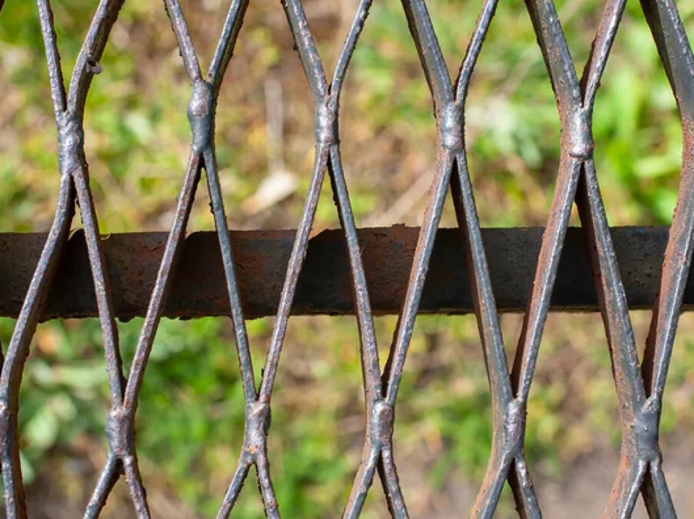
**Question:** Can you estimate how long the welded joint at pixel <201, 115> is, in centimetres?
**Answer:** 2.2 centimetres

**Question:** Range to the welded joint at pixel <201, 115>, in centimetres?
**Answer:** 34.2 centimetres

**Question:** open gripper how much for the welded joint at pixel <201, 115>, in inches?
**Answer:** 0.3 inches

